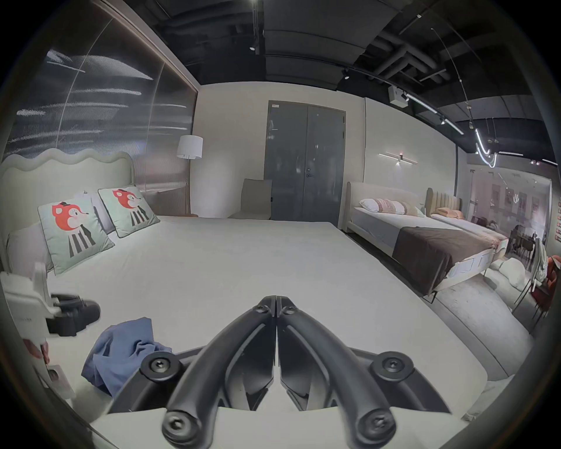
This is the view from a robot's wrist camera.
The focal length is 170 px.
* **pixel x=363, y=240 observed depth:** 2.45 m
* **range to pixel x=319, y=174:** 2.86 m
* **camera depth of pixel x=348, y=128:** 2.64 m
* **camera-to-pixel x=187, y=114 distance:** 2.19 m
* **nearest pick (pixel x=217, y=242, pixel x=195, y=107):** pixel x=217, y=242
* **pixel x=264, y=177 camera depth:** 2.79 m
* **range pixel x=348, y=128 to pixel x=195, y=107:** 2.90 m
